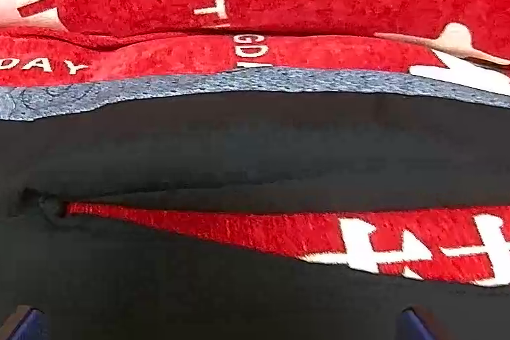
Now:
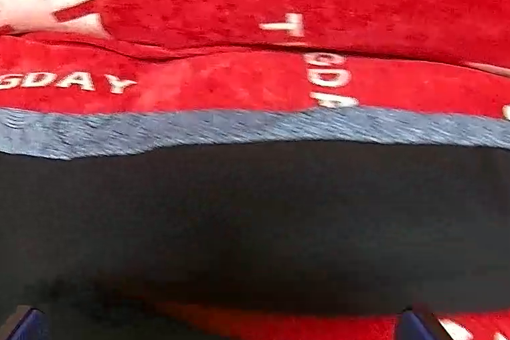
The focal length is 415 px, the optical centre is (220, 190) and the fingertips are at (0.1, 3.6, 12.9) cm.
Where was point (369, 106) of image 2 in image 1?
[282, 67]
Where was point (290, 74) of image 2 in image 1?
[219, 50]
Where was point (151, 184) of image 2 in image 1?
[101, 130]
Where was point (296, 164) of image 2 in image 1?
[221, 111]
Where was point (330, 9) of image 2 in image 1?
out of view
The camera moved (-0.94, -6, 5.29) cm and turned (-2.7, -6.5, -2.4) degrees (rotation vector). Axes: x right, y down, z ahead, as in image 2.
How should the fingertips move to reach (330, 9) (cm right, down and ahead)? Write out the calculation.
In image 1: out of view, so can't triangulate
Estimated depth ~ 29.3 cm
Right of the camera ~ 8.7 cm
Down from the camera ~ -14.1 cm
Offset = (right, down, depth) - fingertips = (8.7, -14.1, 29.3) - (0.1, 3.6, 12.9) = (8.6, -17.7, 16.4) cm
Between the fingers? no
